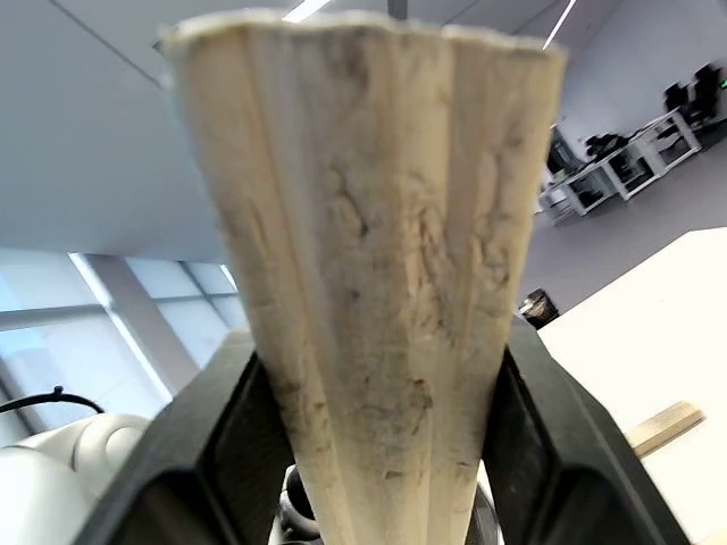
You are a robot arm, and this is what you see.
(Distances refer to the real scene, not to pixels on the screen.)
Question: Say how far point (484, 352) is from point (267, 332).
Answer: About 0.039 meters.

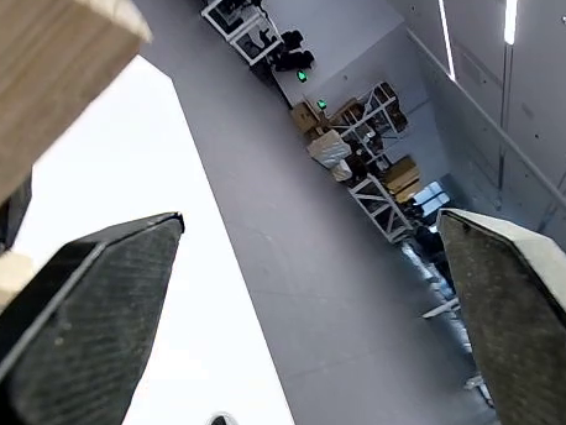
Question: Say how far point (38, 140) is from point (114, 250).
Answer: About 0.055 meters.

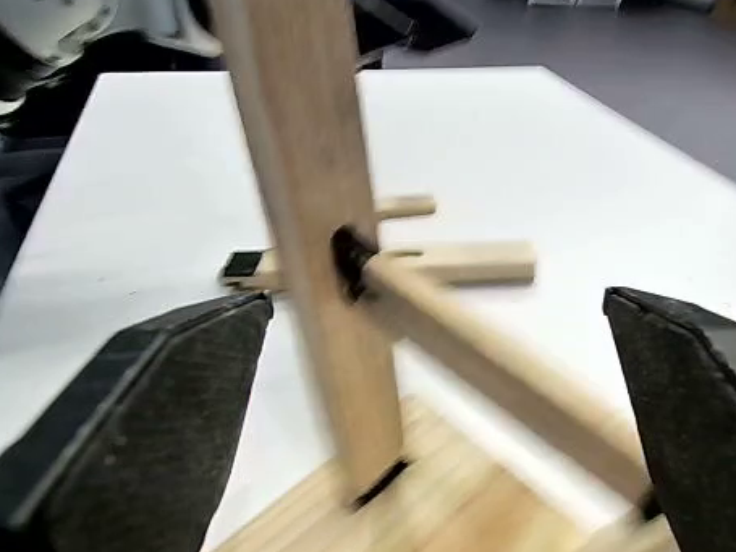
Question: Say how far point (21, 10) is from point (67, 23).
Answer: About 0.021 meters.

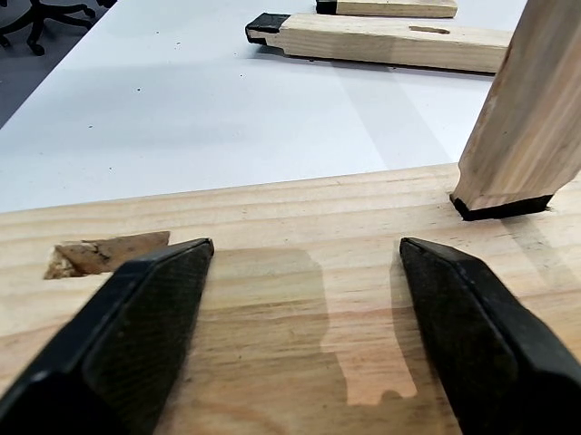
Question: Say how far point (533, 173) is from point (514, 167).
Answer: About 0.010 meters.

